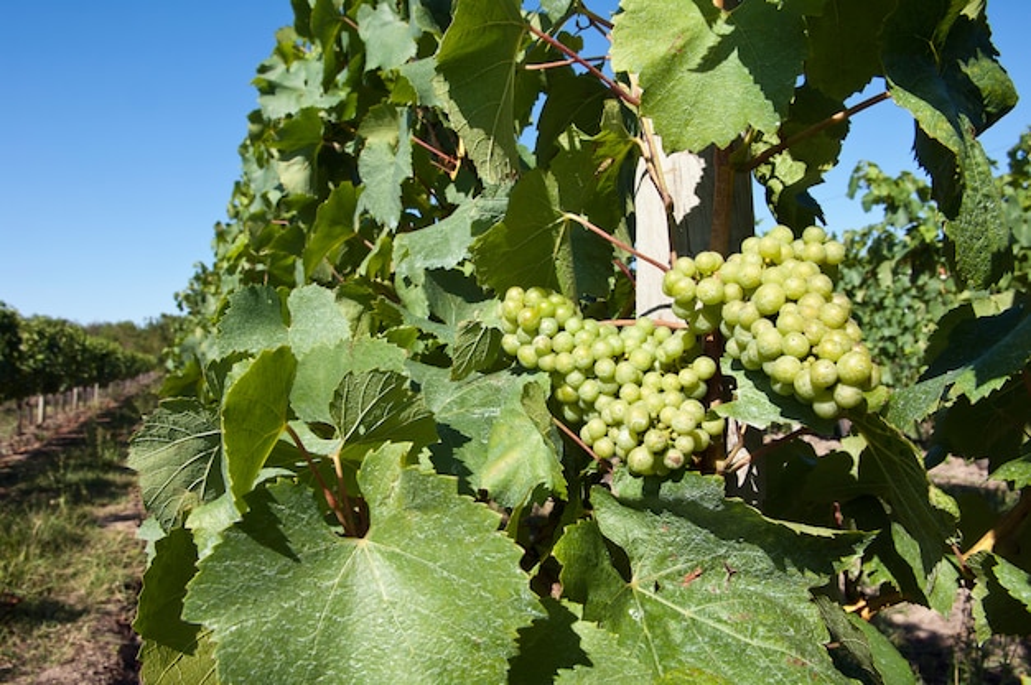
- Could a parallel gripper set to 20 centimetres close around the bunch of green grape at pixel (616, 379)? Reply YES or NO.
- YES
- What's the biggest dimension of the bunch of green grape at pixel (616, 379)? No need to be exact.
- around 13 centimetres
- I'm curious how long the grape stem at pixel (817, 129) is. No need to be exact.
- Estimated 9 centimetres.
